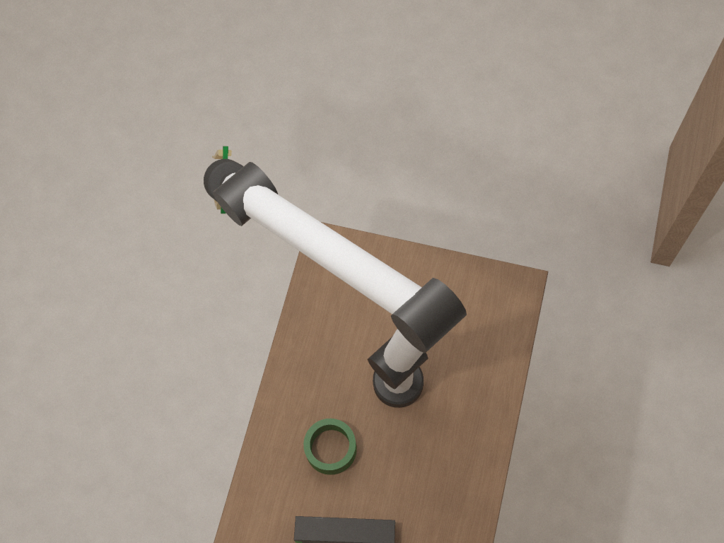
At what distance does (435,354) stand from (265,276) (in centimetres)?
97.4

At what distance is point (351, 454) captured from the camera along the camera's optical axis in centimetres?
202.3

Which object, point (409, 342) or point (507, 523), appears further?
point (507, 523)

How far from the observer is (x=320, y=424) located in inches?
80.57

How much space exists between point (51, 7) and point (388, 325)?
1852 mm

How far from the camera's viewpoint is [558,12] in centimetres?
329.0

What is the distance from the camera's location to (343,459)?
2020mm

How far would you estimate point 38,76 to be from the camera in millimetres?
3274

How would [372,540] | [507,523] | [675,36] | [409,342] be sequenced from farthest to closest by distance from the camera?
[675,36] → [507,523] → [372,540] → [409,342]

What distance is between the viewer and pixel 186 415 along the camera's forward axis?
2.87 metres

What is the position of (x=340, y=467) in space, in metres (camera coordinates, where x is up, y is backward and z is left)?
(-0.374, -2.015, 0.041)

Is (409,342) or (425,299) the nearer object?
(425,299)

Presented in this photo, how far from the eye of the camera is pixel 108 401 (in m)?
2.89

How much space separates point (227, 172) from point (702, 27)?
1.92 m

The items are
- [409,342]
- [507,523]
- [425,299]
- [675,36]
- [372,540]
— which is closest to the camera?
[425,299]

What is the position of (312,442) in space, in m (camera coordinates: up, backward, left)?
(-0.333, -2.067, 0.097)

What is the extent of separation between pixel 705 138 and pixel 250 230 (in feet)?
4.18

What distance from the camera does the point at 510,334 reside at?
2149 mm

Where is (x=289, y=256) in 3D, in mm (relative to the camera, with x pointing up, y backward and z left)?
(43, -3024, 207)

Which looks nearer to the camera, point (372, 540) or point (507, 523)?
point (372, 540)

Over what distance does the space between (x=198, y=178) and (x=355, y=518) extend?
1436mm

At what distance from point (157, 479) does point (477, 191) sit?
1.21m

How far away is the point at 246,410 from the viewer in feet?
9.40
